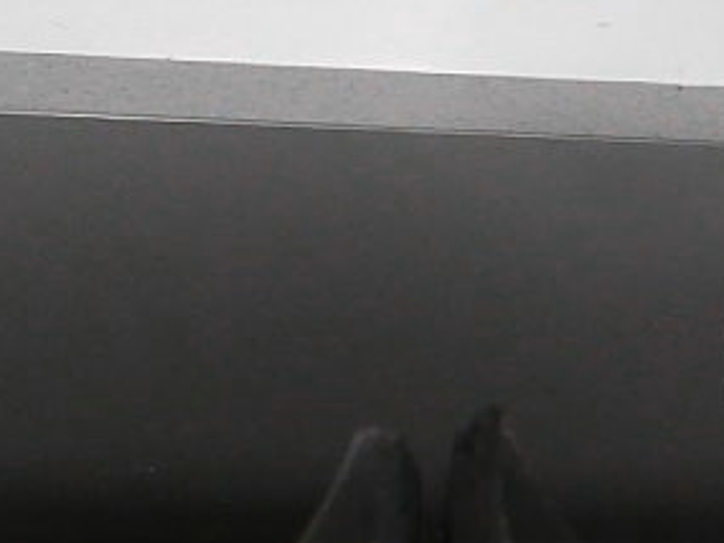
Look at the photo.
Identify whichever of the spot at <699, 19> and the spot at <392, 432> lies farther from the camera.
Probably the spot at <699, 19>.
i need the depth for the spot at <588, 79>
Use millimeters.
Depth: 559 mm.
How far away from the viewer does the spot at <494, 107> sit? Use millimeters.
521 mm, roughly.
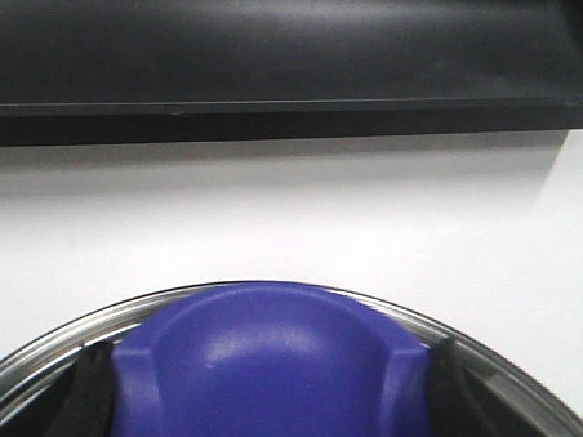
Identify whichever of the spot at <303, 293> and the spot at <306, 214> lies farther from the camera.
Probably the spot at <306, 214>.
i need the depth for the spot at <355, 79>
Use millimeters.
Depth: 382 mm.
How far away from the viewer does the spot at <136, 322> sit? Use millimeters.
170 mm, roughly.
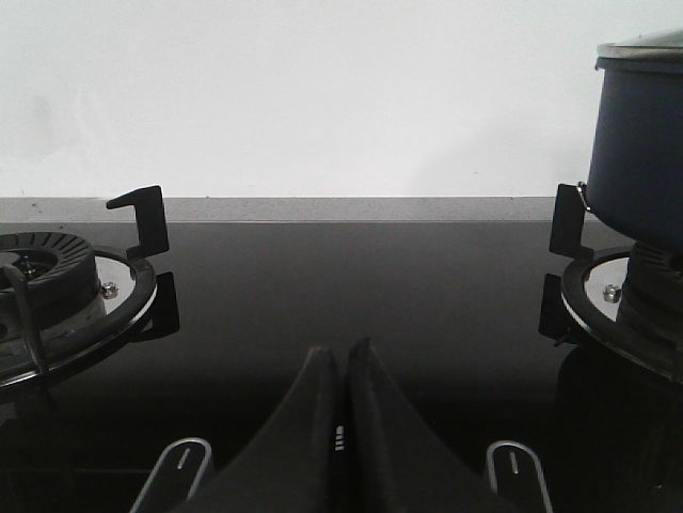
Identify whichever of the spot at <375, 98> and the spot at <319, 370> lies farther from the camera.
Probably the spot at <375, 98>.
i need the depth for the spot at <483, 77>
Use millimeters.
Depth: 522 mm.
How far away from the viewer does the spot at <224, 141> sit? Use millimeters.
553 mm, roughly.
